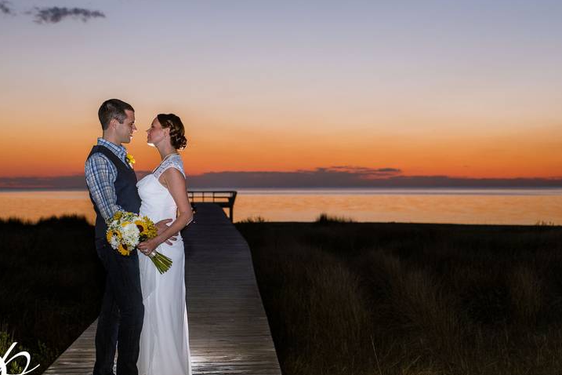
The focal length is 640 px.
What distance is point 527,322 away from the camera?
966 centimetres

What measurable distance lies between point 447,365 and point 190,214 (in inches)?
165

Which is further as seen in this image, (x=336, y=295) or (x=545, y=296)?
(x=545, y=296)

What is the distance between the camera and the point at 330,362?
731 cm

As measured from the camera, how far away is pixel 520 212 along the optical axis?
48177mm

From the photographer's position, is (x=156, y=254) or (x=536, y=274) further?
(x=536, y=274)

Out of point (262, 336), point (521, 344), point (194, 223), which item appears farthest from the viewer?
point (194, 223)

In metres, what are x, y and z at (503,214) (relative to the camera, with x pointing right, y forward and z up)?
(16.02, 45.27, -1.95)

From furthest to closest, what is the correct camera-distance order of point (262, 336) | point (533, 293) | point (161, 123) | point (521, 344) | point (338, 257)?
1. point (338, 257)
2. point (533, 293)
3. point (521, 344)
4. point (262, 336)
5. point (161, 123)

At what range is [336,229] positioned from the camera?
2673 cm

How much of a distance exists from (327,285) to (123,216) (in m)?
5.93

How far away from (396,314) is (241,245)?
5.31 m

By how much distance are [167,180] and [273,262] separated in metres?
9.95

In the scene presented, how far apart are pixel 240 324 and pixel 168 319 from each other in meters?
2.53

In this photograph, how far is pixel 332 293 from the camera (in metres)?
9.27

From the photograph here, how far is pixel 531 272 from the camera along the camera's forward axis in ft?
36.8

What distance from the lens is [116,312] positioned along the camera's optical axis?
4534 millimetres

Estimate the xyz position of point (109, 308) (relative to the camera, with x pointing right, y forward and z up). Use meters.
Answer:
(-1.21, 4.50, -0.86)

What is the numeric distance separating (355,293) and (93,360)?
521 centimetres

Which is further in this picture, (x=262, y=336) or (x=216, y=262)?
(x=216, y=262)

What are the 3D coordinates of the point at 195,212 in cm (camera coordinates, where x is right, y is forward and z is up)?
(-365, 2721, -106)

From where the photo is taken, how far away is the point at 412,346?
26.8 feet

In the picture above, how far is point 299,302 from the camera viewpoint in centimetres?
964
